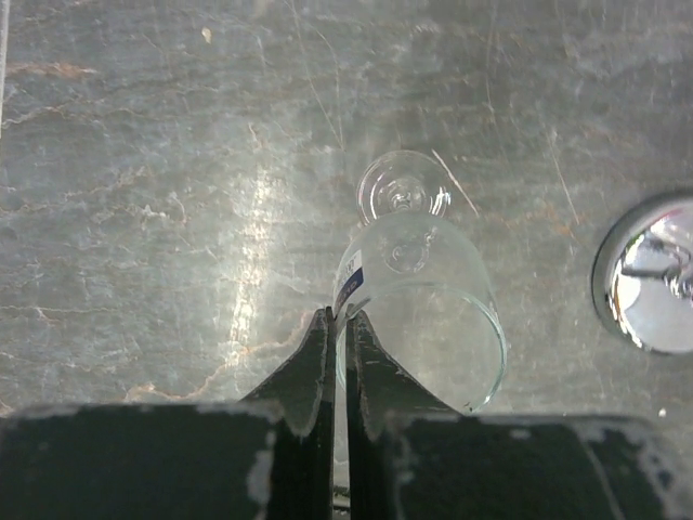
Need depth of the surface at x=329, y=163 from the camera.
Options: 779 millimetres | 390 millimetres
390 millimetres
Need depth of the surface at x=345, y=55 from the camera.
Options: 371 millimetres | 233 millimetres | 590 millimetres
371 millimetres
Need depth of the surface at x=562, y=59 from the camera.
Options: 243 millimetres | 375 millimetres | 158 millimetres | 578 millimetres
375 millimetres
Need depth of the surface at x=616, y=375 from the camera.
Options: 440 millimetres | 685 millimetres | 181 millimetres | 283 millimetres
440 millimetres
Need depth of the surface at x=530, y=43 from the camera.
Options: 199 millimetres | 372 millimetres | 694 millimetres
372 millimetres
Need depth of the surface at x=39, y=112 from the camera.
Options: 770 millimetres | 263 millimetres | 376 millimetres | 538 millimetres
376 millimetres
